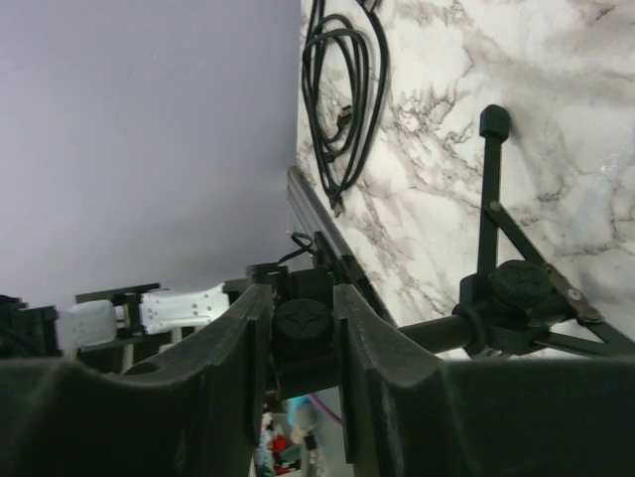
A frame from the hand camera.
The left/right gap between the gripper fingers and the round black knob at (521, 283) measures 0.09 metres to the right.
